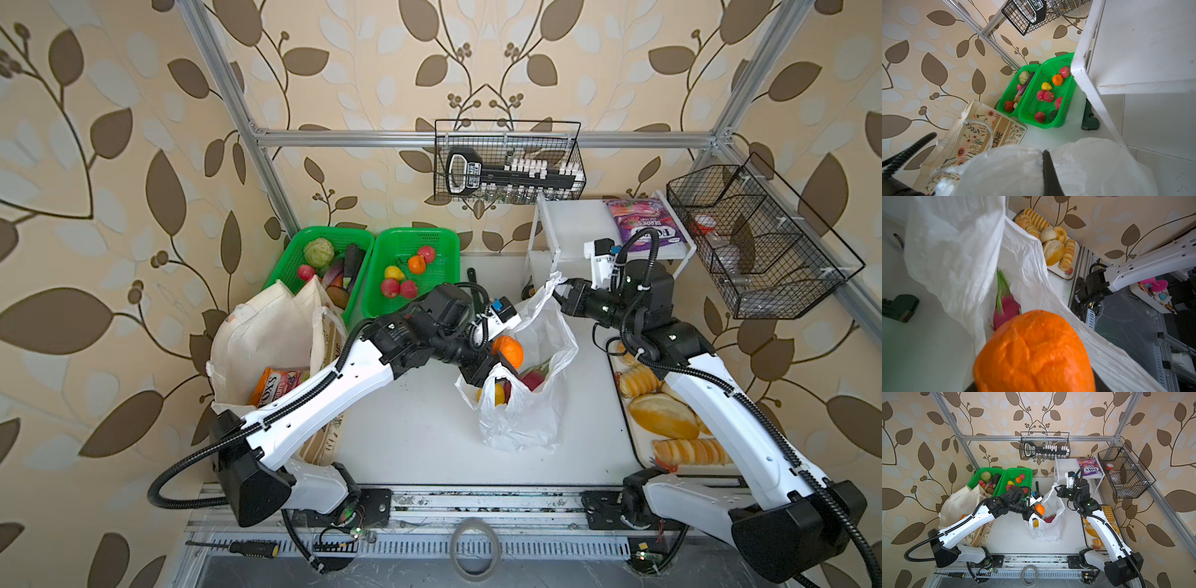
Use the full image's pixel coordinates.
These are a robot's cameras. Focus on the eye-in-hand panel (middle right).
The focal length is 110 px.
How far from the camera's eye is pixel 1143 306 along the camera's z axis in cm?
60.1

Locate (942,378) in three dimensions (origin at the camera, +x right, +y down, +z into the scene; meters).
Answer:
(-0.229, 0.187, 0.259)

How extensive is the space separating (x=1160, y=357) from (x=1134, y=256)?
1.545 ft

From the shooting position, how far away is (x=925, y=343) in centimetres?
27.0

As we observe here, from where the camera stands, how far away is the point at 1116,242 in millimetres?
554

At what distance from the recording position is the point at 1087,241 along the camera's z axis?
0.600m

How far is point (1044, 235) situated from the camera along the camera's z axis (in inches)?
18.69

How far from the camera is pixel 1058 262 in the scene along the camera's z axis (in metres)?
0.507

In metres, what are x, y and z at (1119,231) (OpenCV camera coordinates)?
(0.379, -0.276, 0.513)

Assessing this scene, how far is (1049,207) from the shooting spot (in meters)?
0.536

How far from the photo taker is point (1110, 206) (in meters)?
0.456

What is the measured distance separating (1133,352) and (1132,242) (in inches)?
18.78

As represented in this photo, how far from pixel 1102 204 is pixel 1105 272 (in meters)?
0.319

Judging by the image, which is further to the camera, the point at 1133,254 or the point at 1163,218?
the point at 1133,254

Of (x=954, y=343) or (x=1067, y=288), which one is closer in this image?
(x=954, y=343)

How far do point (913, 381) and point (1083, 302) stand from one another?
1.712ft

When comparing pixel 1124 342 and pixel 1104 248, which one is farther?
pixel 1104 248
